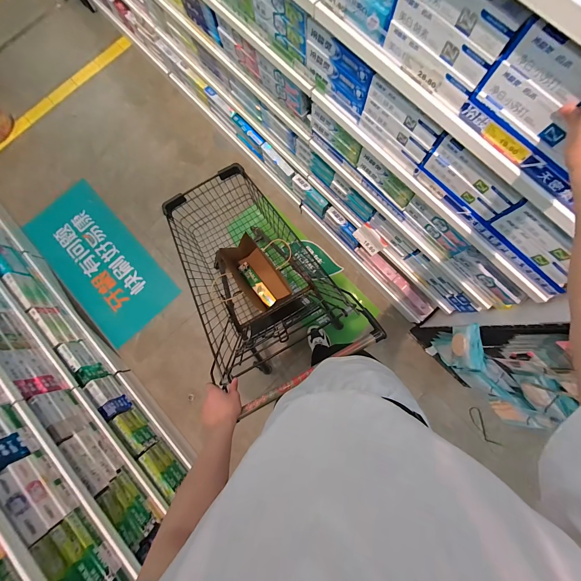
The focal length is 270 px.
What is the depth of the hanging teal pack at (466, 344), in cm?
85.7
